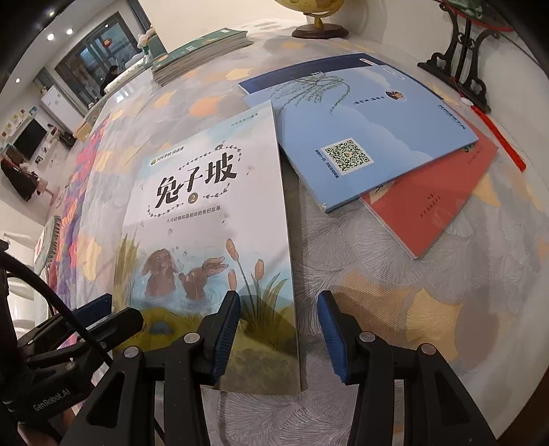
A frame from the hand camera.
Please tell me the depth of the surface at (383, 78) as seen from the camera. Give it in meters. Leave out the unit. 0.165
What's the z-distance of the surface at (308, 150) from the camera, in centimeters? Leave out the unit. 13.7
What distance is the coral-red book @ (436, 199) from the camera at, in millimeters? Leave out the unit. 119
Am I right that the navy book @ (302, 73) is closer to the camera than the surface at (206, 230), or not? no
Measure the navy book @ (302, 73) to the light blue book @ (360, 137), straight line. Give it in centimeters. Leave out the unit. 15.0
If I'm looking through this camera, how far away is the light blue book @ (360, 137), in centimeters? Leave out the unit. 13.5
